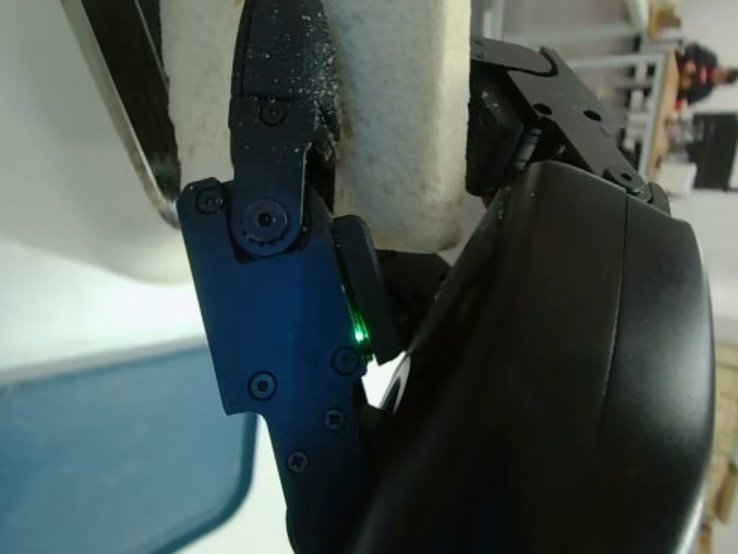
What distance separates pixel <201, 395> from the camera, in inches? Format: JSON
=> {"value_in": 15.3}
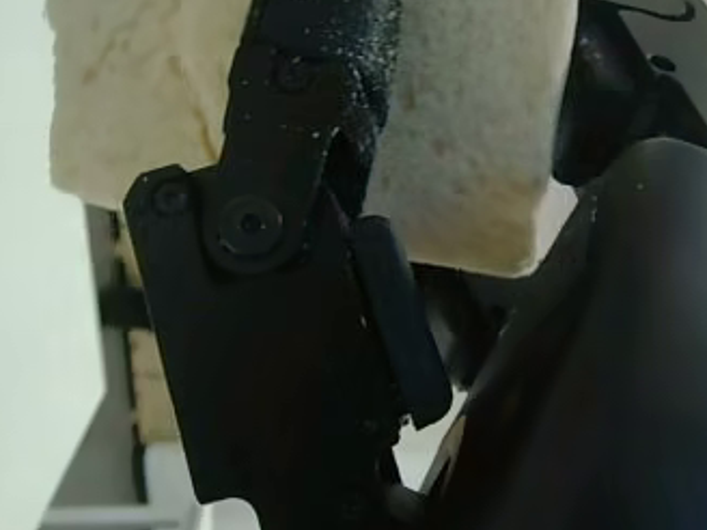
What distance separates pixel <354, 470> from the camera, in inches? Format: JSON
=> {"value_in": 2.9}
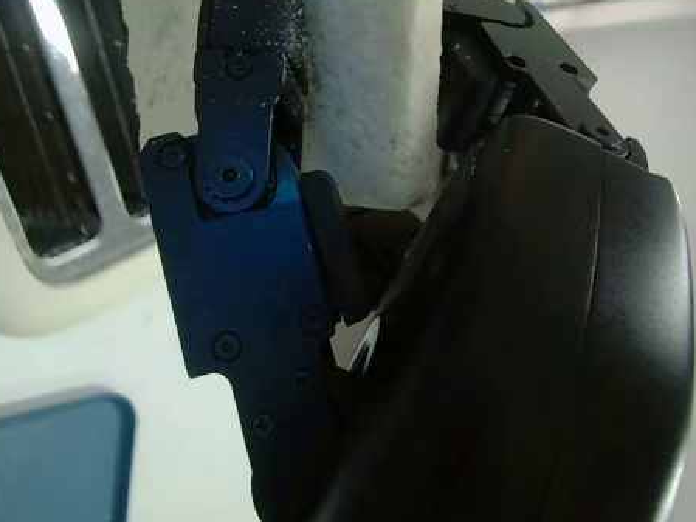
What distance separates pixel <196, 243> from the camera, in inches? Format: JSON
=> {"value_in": 3.0}
